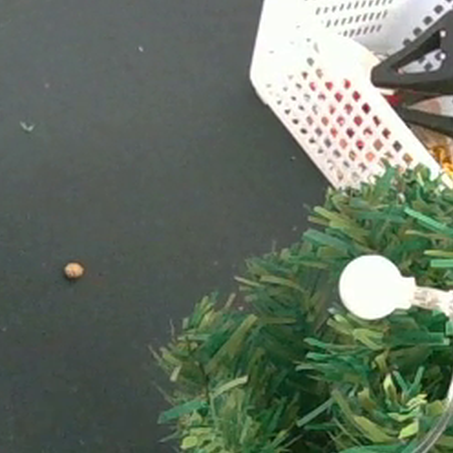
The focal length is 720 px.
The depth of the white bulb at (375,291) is 16.9 centimetres.
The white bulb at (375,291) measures 1.6 centimetres across.
